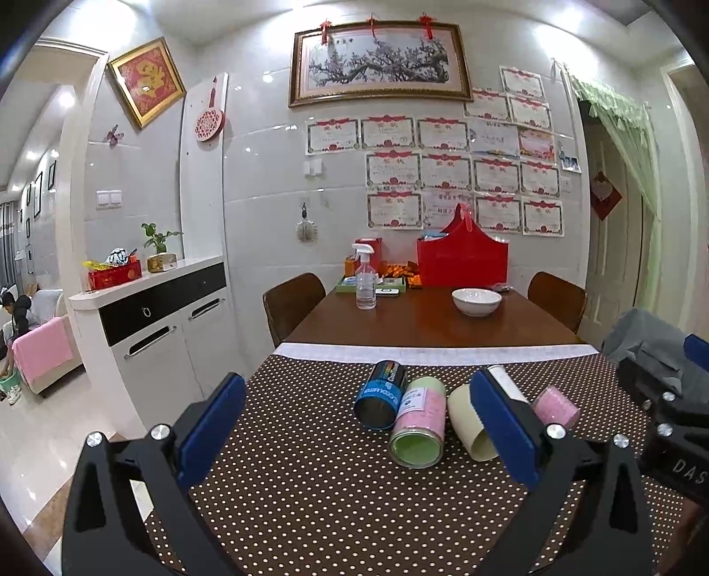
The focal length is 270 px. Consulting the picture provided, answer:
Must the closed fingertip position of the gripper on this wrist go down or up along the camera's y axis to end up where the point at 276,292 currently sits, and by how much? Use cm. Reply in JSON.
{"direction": "up", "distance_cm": 4.9}

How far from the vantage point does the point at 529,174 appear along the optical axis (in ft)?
3.670

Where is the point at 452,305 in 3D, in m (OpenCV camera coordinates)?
(0.333, 0.032, 0.910)

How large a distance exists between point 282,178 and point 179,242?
789 millimetres

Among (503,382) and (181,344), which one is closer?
(503,382)

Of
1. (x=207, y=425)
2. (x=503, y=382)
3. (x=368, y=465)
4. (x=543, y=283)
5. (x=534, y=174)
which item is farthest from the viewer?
(x=534, y=174)

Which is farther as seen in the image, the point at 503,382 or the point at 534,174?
the point at 534,174

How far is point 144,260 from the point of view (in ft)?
3.524

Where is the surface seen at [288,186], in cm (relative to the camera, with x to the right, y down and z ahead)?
(-35.9, -58.0, 132.7)

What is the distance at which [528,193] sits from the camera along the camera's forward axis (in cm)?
115.0

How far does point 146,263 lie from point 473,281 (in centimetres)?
159.9

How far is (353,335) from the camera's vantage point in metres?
0.709

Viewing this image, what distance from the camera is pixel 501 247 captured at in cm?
107.0

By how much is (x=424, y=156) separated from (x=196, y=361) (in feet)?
5.053

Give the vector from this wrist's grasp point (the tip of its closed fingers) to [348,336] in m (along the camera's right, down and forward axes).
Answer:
(-0.021, 0.069, 0.579)

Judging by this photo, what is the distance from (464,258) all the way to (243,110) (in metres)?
1.461

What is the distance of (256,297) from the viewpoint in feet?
5.023

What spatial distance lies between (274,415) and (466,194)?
1.271 metres

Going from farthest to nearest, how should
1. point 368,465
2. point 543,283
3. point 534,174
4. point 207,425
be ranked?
point 534,174
point 543,283
point 368,465
point 207,425

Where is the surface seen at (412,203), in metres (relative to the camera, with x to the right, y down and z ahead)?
(0.277, -0.455, 1.267)

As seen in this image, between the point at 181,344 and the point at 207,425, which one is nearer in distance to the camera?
the point at 207,425

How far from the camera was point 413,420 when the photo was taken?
0.988ft

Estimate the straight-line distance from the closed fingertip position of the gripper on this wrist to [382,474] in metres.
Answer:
0.248

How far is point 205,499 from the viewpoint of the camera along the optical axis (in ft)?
0.740

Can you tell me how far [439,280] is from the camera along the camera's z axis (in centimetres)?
115.9

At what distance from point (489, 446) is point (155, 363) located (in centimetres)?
120.8

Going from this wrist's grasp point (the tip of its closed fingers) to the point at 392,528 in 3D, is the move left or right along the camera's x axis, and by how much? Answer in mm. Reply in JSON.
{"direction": "right", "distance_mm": 38}
